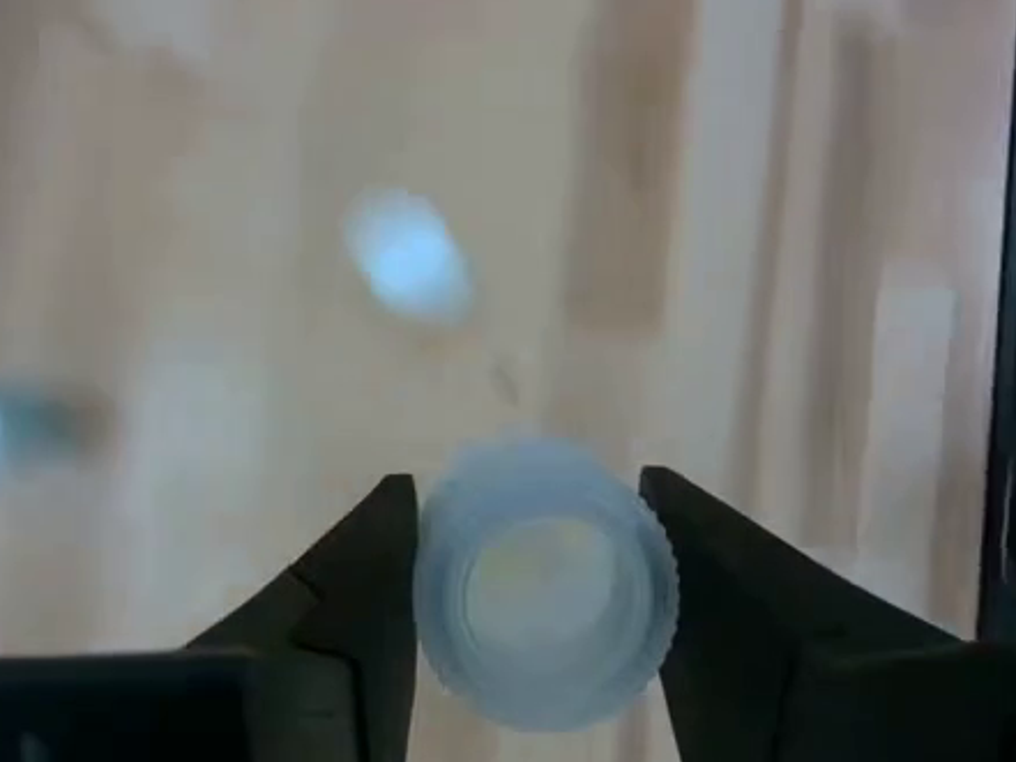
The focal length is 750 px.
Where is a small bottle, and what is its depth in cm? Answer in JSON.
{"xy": [542, 615], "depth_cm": 8.5}
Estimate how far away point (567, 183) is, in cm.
27.3
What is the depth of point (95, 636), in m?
0.239
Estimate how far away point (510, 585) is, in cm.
8.5
